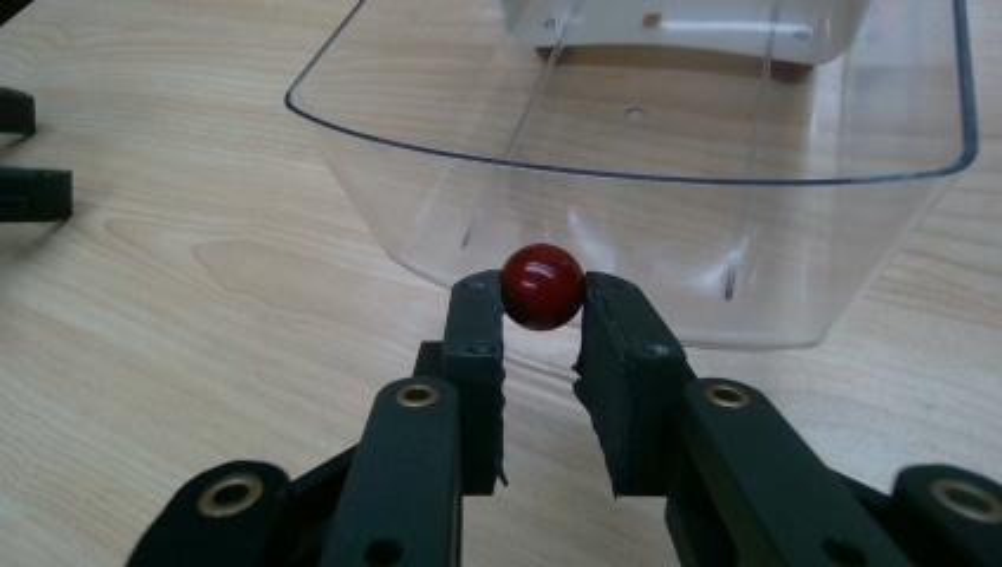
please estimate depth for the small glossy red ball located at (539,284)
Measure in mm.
101 mm.
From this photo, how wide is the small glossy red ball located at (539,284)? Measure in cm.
1.7 cm.
